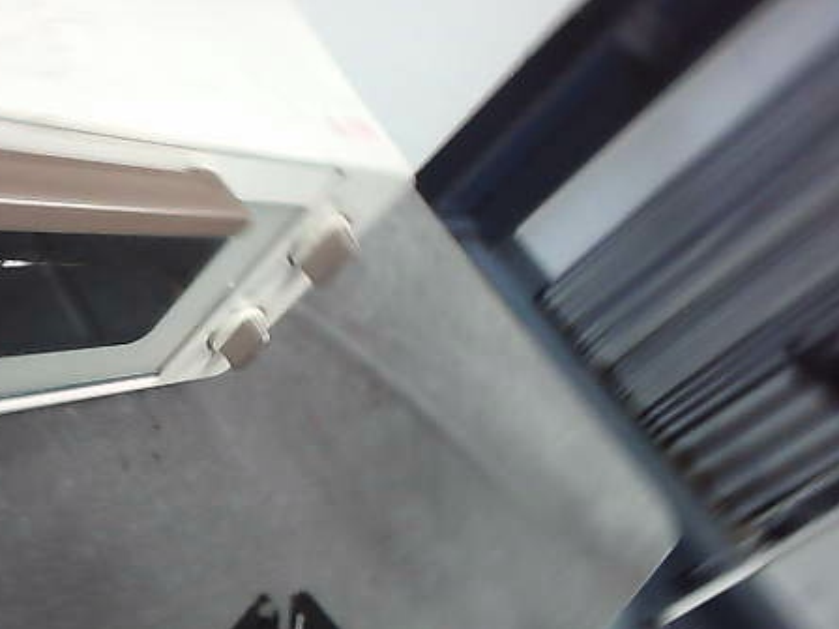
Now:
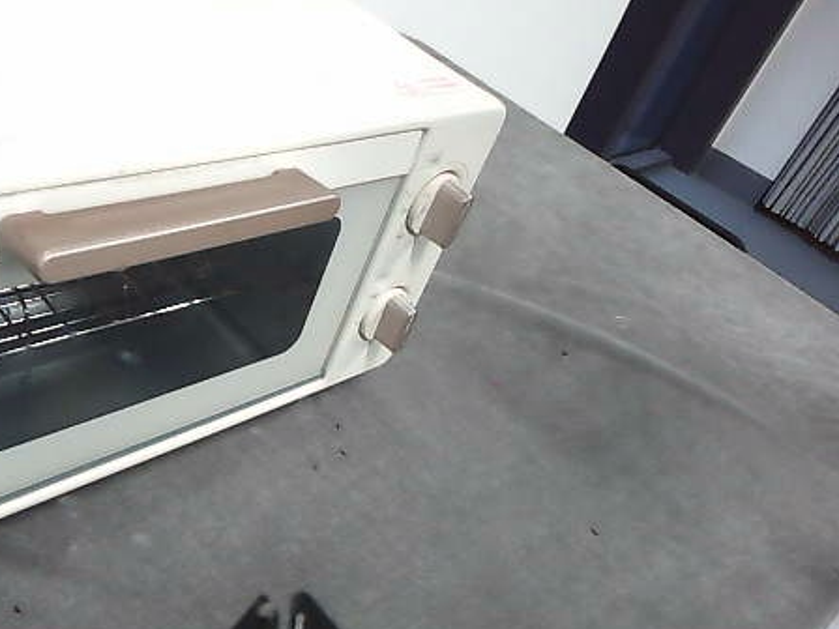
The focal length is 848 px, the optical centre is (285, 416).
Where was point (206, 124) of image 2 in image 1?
[133, 95]
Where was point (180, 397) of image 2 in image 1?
[2, 366]
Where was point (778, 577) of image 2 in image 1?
out of view
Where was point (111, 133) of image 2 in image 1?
[29, 72]
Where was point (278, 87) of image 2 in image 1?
[209, 76]
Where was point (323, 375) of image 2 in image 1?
[157, 374]
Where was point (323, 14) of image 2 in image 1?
[259, 10]
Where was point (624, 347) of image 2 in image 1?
[429, 410]
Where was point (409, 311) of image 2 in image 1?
[262, 335]
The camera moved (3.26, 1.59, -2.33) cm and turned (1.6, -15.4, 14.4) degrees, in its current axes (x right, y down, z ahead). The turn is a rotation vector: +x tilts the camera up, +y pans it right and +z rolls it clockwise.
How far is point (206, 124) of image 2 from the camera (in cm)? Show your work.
In image 1: (133, 95)
Lens distortion: small
Corrected for the turn = (133, 95) rotated by (-1.6, 15.4, -14.4) degrees = (291, 147)
Shift in x = 291 - 206 = 85 px
Pixels from centre = 291 - 285 = 6 px
Depth = (focal length × move right - pixels from centre × move ahead) / shift = (848 × 3.26 - 6 × (-2.33)) / 85 = (2764.48 - (-13.98)) / 85 = 2778.46 / 85 = 32.7 cm
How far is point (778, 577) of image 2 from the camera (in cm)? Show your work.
In image 1: out of view, so can't triangulate
Estimated depth ≈ 55.5 cm
